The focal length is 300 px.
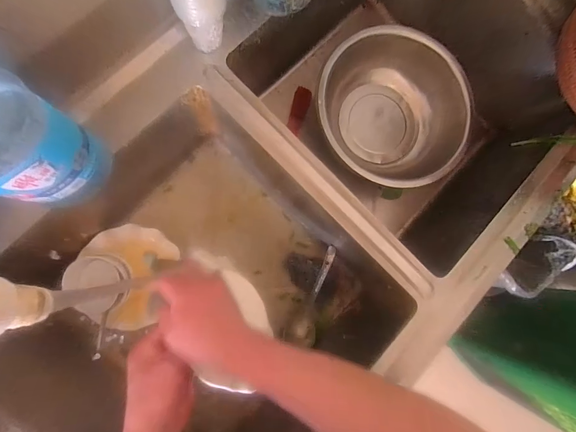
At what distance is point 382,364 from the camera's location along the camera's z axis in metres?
0.478

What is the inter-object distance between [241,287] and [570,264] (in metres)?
0.990

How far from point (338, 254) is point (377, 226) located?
25.0 centimetres

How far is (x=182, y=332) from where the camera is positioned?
33.2 centimetres

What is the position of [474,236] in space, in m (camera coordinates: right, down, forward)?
(0.318, 0.036, 0.518)

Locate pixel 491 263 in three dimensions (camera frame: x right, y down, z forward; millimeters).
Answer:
(341, 79, 508)

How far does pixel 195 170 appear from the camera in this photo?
668 mm

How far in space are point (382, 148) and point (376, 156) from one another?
0.033m

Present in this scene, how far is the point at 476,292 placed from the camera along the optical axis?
49.9cm

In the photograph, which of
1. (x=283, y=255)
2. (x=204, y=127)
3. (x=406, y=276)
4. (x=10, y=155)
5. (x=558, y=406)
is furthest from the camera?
(x=558, y=406)

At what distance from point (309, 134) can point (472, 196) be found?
38.6cm

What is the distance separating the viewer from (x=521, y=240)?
514 millimetres

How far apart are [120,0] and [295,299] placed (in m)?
0.598

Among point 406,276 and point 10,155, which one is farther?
point 406,276

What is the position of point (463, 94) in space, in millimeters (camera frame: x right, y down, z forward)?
(375, -259, 649)

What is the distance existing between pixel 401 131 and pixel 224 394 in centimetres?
66.8

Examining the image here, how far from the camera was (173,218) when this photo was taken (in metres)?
0.662

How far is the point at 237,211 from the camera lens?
698 mm

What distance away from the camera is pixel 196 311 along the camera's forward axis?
33.7 centimetres

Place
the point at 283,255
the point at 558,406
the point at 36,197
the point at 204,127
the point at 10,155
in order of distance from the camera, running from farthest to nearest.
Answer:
the point at 558,406 > the point at 283,255 > the point at 204,127 > the point at 36,197 > the point at 10,155

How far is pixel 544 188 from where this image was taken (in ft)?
1.761

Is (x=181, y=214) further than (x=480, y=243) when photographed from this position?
Yes

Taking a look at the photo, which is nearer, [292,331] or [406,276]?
[406,276]
